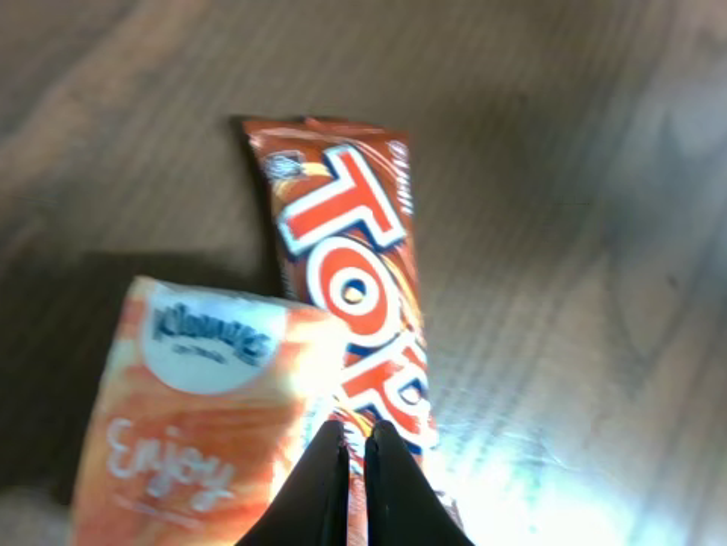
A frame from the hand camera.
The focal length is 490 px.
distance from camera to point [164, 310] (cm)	11.4
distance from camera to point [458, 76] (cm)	19.1
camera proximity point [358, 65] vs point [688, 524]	point [358, 65]
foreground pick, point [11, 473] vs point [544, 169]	point [11, 473]
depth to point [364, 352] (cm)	13.9
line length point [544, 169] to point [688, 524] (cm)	16.0
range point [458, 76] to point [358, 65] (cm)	4.1
